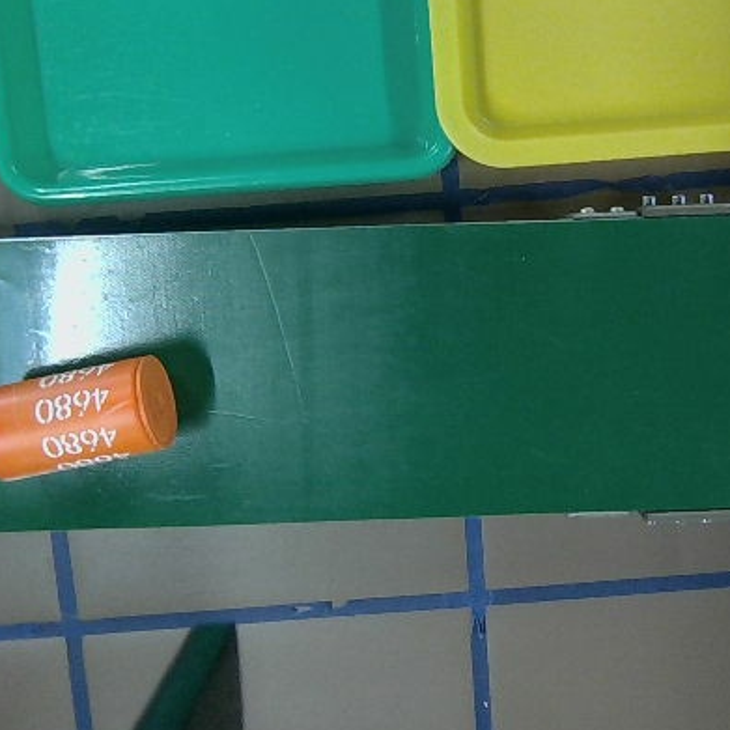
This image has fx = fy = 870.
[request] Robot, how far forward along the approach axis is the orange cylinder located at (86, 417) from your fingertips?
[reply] 9.9 in
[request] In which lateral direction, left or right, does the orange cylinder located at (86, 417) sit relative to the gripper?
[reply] left
